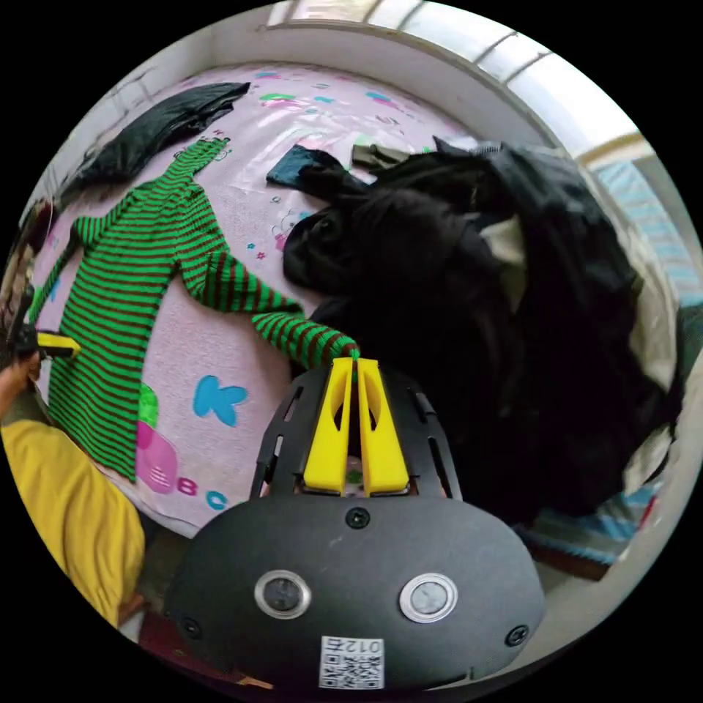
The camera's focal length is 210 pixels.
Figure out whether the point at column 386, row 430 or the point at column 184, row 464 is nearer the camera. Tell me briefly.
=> The point at column 386, row 430 is in front.
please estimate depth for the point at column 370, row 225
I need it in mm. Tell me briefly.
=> 225 mm from the camera.
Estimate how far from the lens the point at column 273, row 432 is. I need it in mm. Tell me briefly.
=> Its depth is about 74 mm.
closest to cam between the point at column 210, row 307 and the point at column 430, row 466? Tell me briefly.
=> Should be the point at column 430, row 466.
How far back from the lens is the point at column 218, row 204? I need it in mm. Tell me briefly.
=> Somewhere near 297 mm.
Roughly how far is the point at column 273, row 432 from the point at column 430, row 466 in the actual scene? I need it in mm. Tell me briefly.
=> Straight line: 59 mm.
